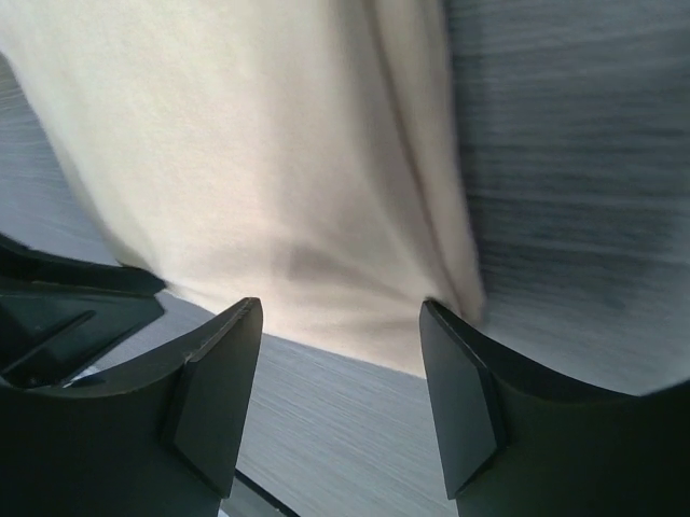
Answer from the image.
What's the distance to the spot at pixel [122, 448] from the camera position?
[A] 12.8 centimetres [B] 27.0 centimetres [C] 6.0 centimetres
[C]

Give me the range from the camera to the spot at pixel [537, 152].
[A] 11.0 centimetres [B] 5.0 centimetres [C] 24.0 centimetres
[A]

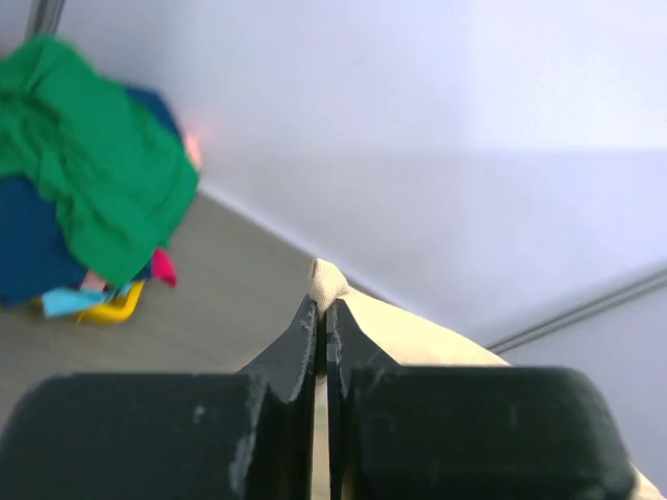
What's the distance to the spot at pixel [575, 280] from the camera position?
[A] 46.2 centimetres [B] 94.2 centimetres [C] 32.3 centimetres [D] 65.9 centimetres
[B]

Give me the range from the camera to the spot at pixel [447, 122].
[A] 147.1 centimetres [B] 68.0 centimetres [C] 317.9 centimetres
[B]

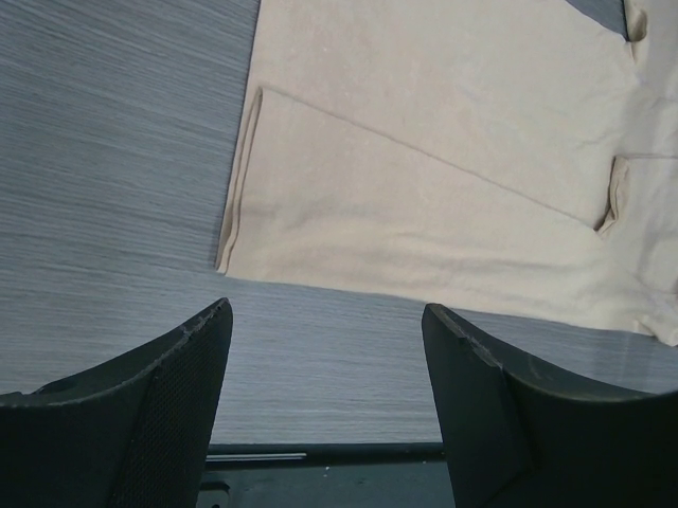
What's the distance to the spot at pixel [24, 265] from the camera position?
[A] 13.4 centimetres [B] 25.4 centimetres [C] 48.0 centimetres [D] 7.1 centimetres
[B]

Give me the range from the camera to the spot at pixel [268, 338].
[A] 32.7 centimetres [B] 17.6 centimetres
[A]

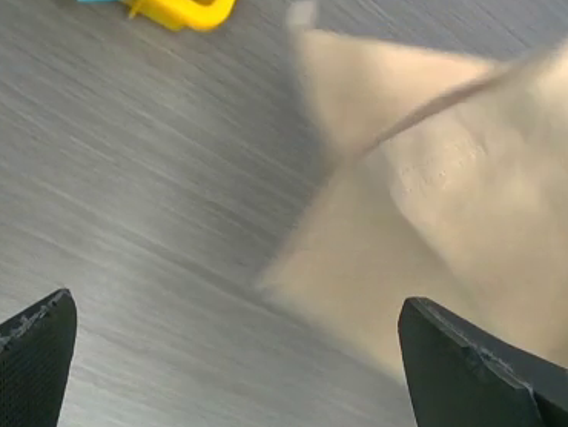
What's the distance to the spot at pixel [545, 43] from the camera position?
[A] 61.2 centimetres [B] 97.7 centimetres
[A]

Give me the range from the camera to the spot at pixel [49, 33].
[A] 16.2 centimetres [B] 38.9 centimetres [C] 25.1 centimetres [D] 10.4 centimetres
[B]

